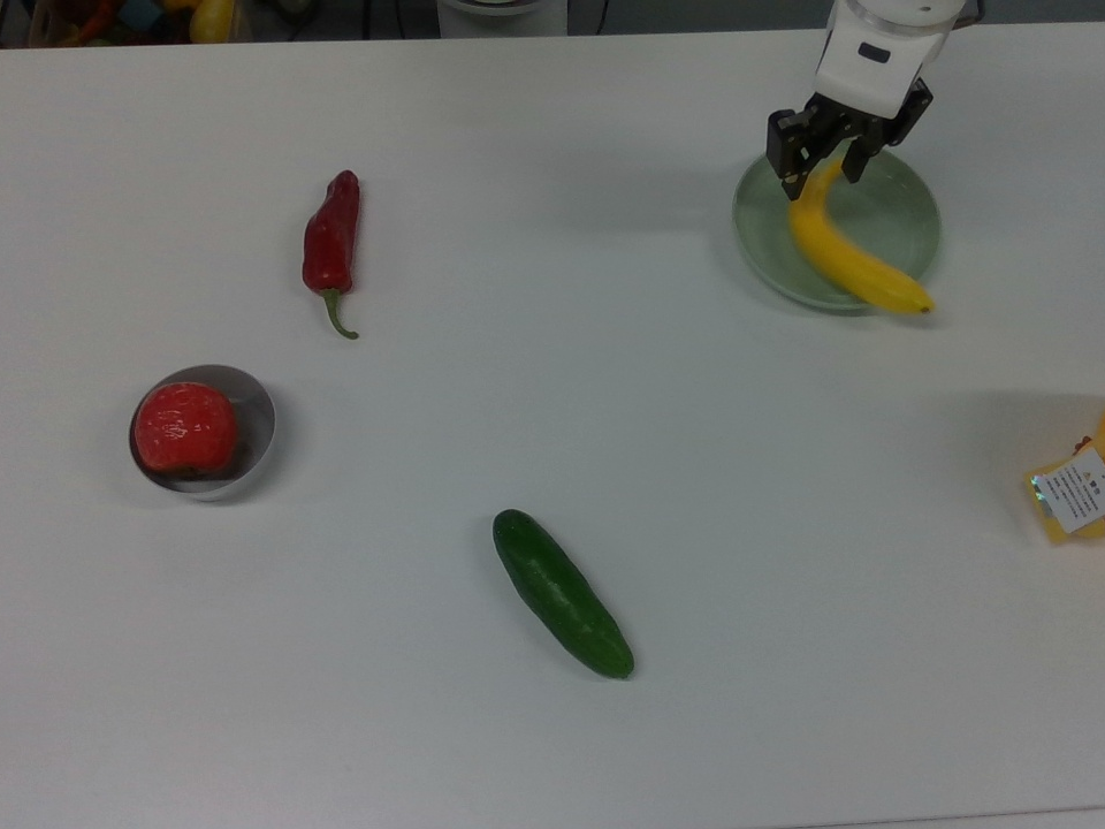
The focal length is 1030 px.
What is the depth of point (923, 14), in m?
0.70
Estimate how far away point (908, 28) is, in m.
0.71
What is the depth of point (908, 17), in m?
0.71
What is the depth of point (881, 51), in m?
0.72
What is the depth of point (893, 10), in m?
0.71
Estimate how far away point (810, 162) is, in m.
0.87
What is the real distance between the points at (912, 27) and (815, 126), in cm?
13.2
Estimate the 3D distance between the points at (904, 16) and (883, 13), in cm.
1.5
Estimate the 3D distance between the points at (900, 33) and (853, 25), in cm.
3.3
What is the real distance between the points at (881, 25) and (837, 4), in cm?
3.6
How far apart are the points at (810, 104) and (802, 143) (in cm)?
4.4
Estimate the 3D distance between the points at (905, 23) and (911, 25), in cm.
0.5
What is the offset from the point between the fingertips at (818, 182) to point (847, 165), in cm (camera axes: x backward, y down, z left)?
0.1, -1.5, -2.6
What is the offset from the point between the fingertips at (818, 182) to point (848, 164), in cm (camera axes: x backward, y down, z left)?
0.1, -1.6, -2.7
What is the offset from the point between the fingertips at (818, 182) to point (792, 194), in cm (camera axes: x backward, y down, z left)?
2.1, 1.5, 2.8
